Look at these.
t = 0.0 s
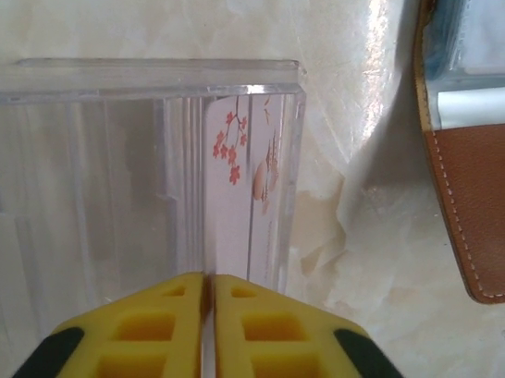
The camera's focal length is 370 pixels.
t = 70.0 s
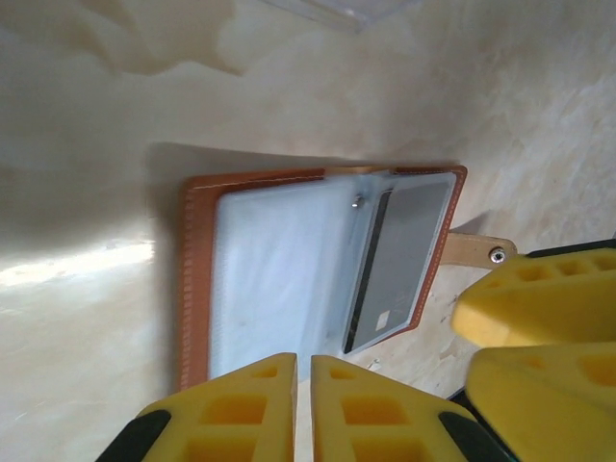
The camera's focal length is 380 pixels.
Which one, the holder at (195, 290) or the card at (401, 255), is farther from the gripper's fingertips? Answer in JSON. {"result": "card"}
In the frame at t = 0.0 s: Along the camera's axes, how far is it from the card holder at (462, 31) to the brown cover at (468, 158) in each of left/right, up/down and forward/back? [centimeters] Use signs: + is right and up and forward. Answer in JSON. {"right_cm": 1, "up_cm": -4, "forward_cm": 1}
